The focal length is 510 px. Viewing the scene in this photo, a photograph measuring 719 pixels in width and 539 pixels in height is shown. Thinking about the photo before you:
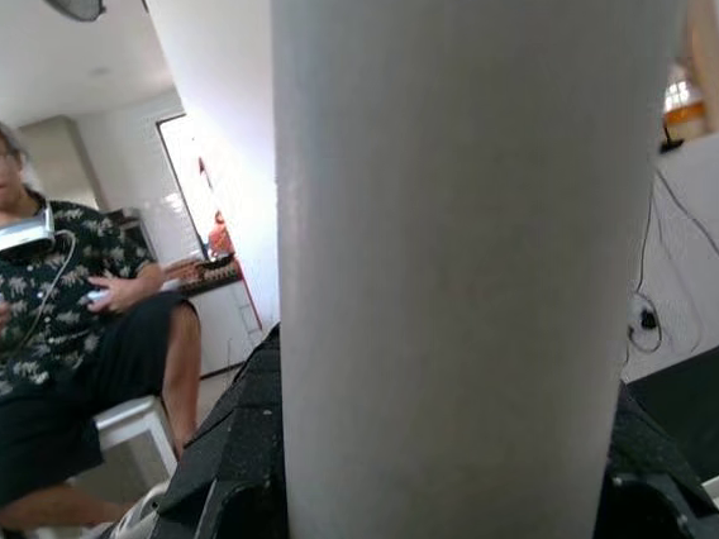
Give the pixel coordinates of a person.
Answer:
[46, 342]

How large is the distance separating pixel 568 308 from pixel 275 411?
0.039 meters

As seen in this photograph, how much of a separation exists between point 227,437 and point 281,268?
23mm

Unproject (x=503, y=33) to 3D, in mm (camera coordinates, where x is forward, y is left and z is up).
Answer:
(47, -13, 21)

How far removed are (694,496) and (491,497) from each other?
2.6cm

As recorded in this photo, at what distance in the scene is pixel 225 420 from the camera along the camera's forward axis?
0.068 meters

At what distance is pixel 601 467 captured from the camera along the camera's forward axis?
0.196ft

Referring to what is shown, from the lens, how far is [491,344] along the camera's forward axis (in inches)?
2.12

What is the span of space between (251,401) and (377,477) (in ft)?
0.077

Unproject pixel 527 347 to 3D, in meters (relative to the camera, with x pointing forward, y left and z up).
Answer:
(0.054, -0.018, -0.008)

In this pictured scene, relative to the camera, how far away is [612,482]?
0.061 metres

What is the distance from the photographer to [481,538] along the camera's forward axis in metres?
0.055

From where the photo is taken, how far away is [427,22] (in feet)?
0.155

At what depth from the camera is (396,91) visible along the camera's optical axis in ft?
0.162

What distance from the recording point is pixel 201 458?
0.209 feet
